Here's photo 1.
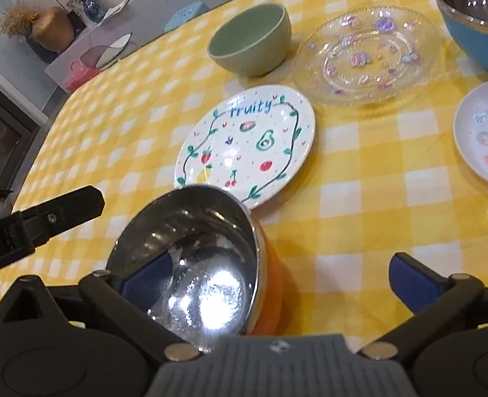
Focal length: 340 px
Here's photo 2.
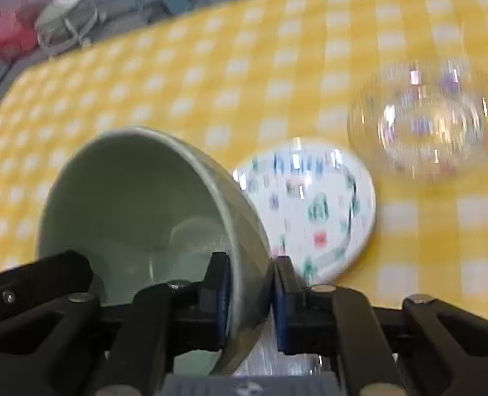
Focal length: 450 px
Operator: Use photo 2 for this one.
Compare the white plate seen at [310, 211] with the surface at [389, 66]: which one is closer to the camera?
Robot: the white plate seen at [310, 211]
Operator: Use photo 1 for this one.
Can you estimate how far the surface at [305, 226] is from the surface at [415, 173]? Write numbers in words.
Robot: eighty-six millimetres
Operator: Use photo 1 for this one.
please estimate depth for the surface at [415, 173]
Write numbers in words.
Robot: two hundred ten millimetres
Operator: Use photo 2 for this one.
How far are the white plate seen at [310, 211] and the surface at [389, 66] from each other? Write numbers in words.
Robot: one hundred eighty-five millimetres
